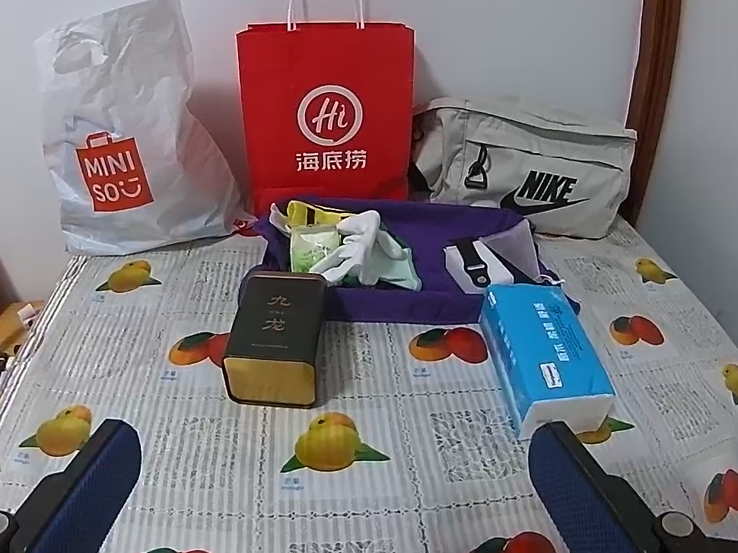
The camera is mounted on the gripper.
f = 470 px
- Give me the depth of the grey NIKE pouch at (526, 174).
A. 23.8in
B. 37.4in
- A. 23.8in
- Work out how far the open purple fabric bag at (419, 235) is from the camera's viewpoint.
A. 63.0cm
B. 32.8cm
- A. 63.0cm
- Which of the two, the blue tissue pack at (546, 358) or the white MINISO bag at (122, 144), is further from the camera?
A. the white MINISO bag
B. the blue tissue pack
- A. the white MINISO bag
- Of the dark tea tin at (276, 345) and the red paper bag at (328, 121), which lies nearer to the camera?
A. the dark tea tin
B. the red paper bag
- A. the dark tea tin
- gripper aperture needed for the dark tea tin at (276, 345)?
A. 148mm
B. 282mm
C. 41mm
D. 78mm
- D. 78mm
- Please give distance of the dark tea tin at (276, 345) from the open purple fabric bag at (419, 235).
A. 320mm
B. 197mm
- A. 320mm
